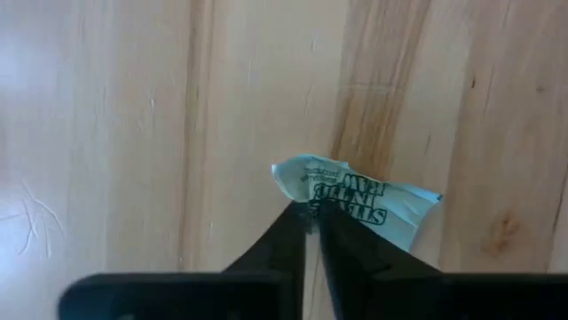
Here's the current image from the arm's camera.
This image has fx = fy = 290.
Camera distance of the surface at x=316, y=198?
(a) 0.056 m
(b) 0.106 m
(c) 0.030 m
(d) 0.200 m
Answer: b
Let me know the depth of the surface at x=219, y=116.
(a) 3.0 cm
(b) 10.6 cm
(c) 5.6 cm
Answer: b
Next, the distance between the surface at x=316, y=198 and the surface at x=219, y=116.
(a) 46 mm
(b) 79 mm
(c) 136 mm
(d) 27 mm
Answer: a
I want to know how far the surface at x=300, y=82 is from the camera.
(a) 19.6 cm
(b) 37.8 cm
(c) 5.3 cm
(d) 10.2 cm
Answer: d
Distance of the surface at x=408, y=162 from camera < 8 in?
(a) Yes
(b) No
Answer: a
